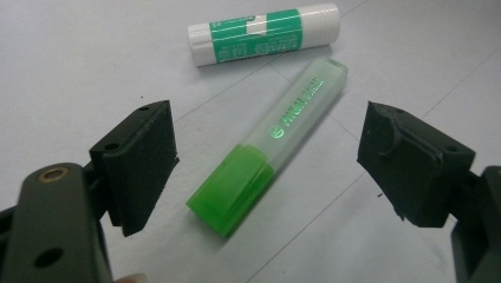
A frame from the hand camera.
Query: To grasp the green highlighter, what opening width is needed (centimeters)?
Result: 2.3 cm
